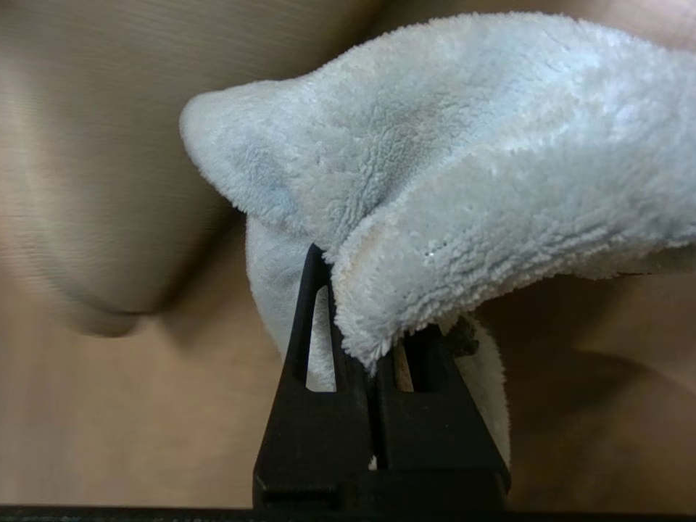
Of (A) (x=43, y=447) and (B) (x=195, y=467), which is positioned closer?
(B) (x=195, y=467)

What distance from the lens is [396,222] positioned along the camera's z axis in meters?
0.087

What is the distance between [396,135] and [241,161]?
40 millimetres

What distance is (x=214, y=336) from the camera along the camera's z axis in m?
0.317

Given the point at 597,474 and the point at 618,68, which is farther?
the point at 597,474

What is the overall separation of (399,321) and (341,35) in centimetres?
14.0

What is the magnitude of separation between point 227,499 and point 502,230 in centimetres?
31.3

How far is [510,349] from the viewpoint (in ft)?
0.639

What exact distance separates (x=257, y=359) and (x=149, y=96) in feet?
0.562

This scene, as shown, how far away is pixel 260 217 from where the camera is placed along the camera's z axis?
0.395ft

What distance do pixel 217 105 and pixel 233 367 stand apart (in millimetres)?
221

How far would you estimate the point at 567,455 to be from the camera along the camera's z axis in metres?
0.185

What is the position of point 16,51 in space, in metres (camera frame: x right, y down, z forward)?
(-0.148, -0.094, 0.196)

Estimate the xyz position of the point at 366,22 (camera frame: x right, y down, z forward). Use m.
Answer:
(0.007, -0.097, 0.189)

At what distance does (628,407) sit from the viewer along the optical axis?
0.172m

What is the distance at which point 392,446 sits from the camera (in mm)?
73

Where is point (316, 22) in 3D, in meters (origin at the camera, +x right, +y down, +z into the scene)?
(-0.012, -0.090, 0.173)

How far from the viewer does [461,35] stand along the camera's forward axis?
96 mm

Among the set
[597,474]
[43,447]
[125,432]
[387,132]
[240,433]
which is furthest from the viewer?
[43,447]

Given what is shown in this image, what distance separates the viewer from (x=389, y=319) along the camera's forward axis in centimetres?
8.5

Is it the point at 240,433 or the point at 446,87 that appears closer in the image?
the point at 446,87

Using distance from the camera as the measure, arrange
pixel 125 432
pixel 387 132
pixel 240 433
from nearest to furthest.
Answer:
pixel 387 132
pixel 240 433
pixel 125 432

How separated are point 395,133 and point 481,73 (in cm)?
2.0
